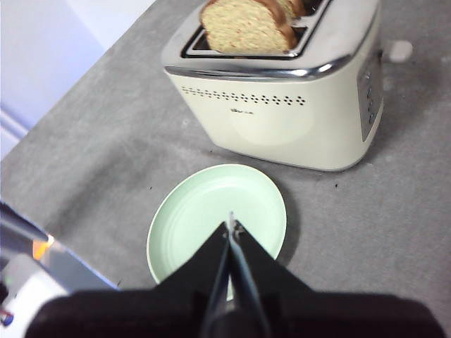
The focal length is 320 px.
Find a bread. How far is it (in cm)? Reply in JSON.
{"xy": [240, 26], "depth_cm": 34.2}
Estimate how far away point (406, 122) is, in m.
0.429
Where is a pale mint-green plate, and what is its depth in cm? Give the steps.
Location: (202, 201)
Endpoints: (148, 232), (283, 204)
Span in pixels = √((283 − 148)² + (232 − 204)²) = 138 px
Real span ≈ 19.8 cm
Depth = focal length × real span ÷ span in pixels = 320 × 19.8 ÷ 138 = 45.9 cm
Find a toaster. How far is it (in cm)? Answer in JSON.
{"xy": [303, 105], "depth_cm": 32.5}
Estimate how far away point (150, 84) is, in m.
0.731
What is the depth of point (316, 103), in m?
0.317
